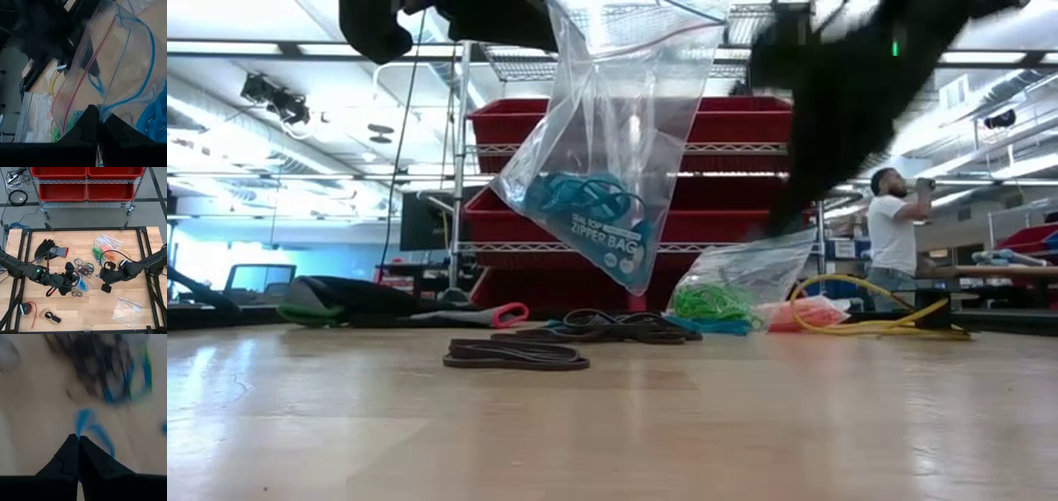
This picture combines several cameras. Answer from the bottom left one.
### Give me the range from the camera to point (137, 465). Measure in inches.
7.5 in.

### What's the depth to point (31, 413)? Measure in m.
0.189 m.

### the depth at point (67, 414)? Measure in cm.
19.5 cm.

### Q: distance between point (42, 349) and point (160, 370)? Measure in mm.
157 mm.

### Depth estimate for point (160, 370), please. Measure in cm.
22.7 cm.

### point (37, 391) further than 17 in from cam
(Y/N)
N.

